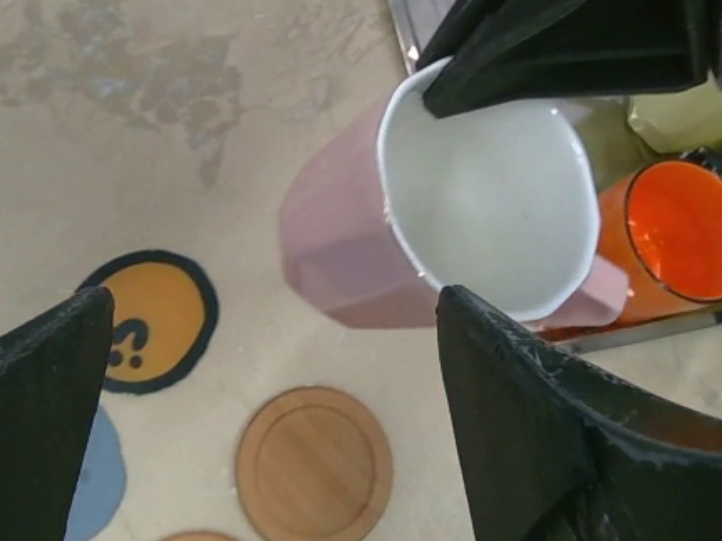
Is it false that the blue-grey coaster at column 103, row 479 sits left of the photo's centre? no
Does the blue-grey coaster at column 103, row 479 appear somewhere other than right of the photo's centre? yes
